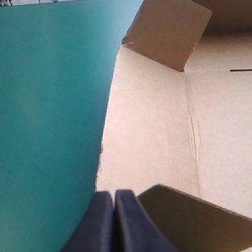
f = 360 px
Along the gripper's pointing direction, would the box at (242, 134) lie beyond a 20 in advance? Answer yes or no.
No.

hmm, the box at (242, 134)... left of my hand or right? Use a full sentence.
With respect to the fingers, the box at (242, 134) is located on the right.

